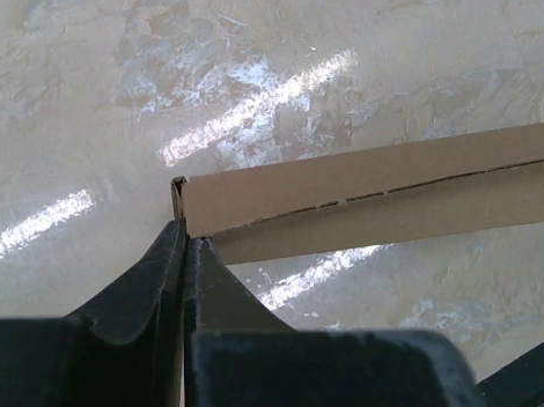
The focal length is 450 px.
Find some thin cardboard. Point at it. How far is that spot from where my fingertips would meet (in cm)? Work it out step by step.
Where the fingertips would meet: at (188, 234), depth ≈ 14.8 cm
Thin cardboard: at (500, 178), depth ≈ 15.4 cm
Ahead = object depth - fingertip depth = 15.4 - 14.8 = 0.6 cm
Right of the fingertips ≈ 10.7 cm
Down from the fingertips ≈ -1.8 cm
Distance = √(ahead² + right² + down²) = √(0.6² + 10.7² + (-1.8)²) = 10.9 cm
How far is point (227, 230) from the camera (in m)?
0.14
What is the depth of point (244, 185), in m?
0.15
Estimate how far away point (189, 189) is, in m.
0.15
